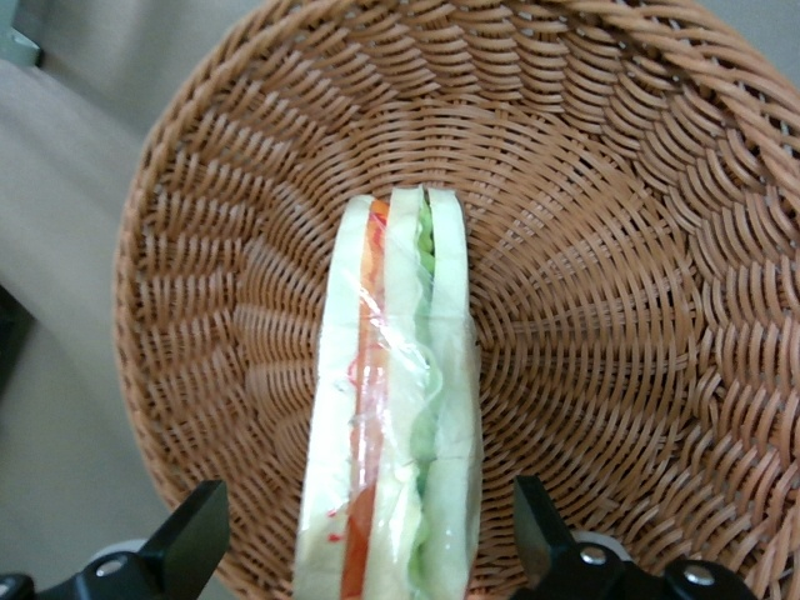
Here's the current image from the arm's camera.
Q1. Given the gripper's current pointing direction, how far ahead of the fingertips is the reddish-brown wicker basket at (x=600, y=250)? Reply in plain English.
A1. Moving straight along its axis, the tool tip reaches the level of the reddish-brown wicker basket at (x=600, y=250) after 0.045 m.

Q2. vertical offset of the reddish-brown wicker basket at (x=600, y=250) from the tool axis in the end effector's frame? Reply in plain English.
A2. In the end effector frame, the vertical misalignment between the approach axis and the reddish-brown wicker basket at (x=600, y=250) is 0.069 m up.

Q3. what's the side-to-side gap from the fingers to the wrapped sandwich at (x=394, y=413)
Reply in plain English.
A3. The side-to-side move that centers the gripper on the wrapped sandwich at (x=394, y=413) is 0.009 m right.

Q4. Which way should the end effector shift to line up with the reddish-brown wicker basket at (x=600, y=250), left or right? Reply in plain English.
A4. In this image, the reddish-brown wicker basket at (x=600, y=250) sits on the gripper's right.

Q5. Up or down, in the image from the gripper's camera, to point the fingers at the wrapped sandwich at (x=394, y=413)? Reply in plain English.
A5. From the wrist cam's viewpoint, getting the tool on the wrapped sandwich at (x=394, y=413) means going up.

